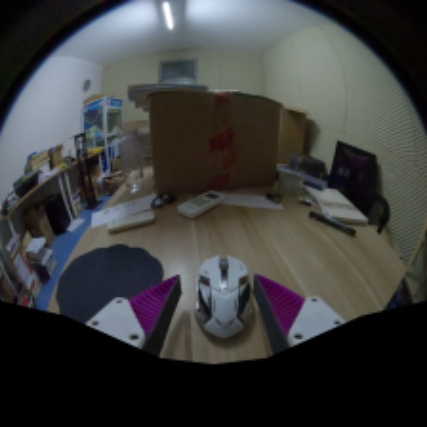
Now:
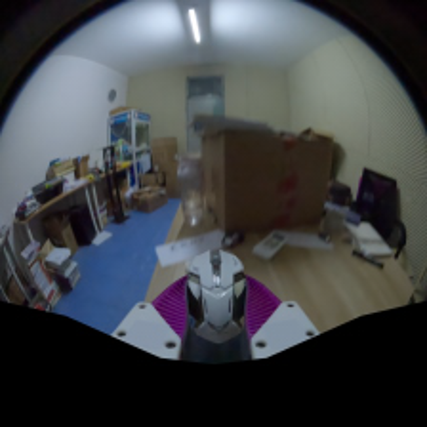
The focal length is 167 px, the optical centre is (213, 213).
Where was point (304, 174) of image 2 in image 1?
[243, 130]
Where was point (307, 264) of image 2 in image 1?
[242, 222]
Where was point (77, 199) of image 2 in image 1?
[52, 188]
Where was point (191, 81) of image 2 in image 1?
[164, 65]
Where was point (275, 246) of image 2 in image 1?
[204, 204]
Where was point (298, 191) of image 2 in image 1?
[237, 148]
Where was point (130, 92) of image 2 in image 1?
[104, 80]
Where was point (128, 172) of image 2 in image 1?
[100, 158]
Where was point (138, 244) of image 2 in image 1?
hidden
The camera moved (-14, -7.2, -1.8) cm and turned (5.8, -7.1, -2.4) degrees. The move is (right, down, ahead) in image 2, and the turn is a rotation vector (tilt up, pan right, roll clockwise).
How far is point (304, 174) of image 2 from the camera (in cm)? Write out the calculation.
Match in image 1: (243, 130)
Lens distortion: too large to triangulate
Depth by eye ~ 48.0 cm
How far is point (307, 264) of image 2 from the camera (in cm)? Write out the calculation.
Match in image 1: (242, 222)
Lens distortion: too large to triangulate
Depth by eye ~ 37.2 cm
